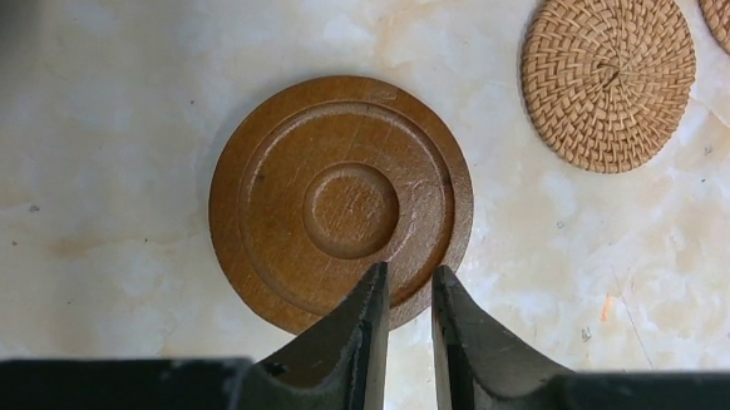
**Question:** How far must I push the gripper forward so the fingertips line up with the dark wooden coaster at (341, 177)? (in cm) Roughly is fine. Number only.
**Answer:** 6

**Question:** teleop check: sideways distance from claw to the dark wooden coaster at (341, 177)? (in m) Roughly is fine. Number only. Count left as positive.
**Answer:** 0.03

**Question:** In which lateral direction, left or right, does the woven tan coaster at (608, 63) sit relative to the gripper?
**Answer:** right

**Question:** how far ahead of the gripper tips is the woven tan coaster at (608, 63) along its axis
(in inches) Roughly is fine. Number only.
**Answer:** 5

